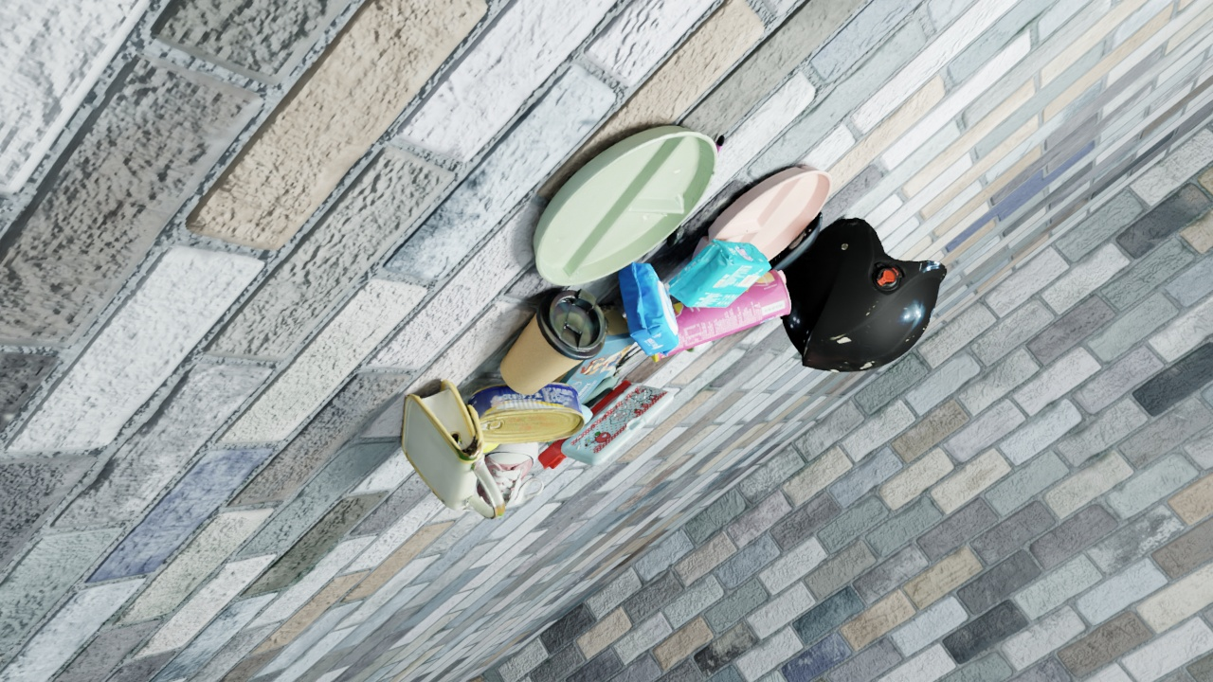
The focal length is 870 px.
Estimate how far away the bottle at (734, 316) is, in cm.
134.7
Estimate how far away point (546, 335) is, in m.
1.007
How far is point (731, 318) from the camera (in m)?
1.217
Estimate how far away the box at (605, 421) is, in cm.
136.2
